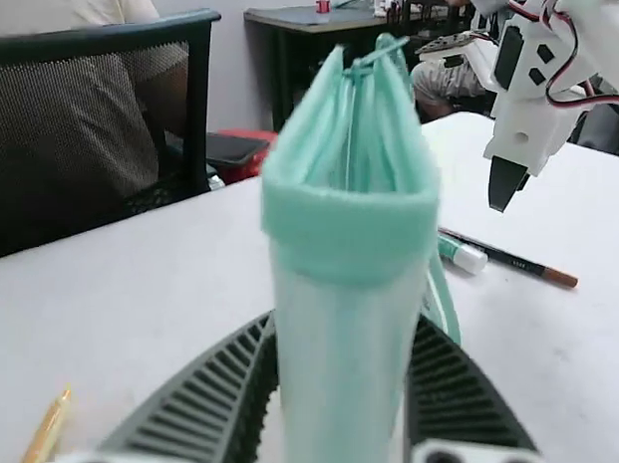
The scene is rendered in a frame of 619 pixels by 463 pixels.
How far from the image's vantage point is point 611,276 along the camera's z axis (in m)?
0.37

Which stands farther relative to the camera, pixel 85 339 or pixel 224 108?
pixel 224 108

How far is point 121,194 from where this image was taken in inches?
25.77

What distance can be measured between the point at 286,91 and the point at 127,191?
6.236 ft

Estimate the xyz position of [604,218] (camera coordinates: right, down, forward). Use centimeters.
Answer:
(28.9, -1.3, 44.3)

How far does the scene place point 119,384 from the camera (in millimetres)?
307

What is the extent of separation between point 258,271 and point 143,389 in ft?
0.45

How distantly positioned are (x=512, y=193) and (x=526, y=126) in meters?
0.05

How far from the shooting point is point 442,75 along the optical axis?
2.30 meters

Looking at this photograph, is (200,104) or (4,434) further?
(200,104)

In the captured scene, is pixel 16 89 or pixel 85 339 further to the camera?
pixel 16 89

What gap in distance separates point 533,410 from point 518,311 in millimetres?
87

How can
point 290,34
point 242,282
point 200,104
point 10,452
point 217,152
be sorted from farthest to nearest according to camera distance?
point 290,34
point 217,152
point 200,104
point 242,282
point 10,452

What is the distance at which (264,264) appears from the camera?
1.331 ft

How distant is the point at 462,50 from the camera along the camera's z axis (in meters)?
0.36

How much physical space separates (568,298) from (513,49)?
19.3 centimetres

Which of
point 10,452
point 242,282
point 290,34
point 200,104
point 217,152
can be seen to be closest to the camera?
point 10,452

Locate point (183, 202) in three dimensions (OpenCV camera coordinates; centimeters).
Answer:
(-14.3, -3.3, 51.2)

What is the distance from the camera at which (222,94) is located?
7.876ft

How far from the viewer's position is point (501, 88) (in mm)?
308

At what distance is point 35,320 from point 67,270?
6.4 centimetres

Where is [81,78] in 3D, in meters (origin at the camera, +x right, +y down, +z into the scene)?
(-0.268, -0.180, 0.532)

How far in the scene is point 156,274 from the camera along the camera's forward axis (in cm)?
40.5
